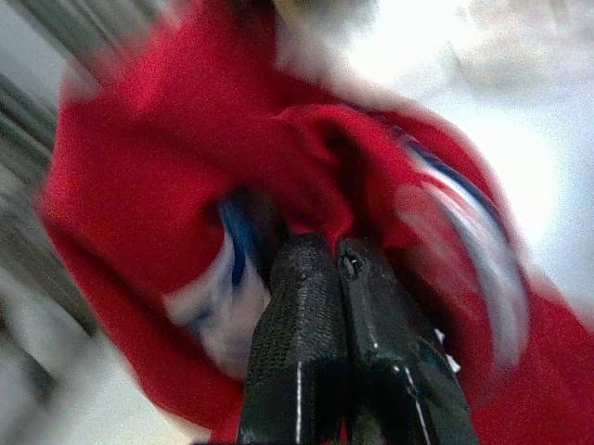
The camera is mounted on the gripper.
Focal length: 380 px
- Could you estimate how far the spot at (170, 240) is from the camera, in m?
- Around 0.084 meters.
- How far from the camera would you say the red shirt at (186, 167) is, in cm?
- 8.4 centimeters or so.
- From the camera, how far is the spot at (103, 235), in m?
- I'd estimate 0.080 meters.
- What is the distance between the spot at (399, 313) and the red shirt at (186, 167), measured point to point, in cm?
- It comes to 5.5 centimeters.
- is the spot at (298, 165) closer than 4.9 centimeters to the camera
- no
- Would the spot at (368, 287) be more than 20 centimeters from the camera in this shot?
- no
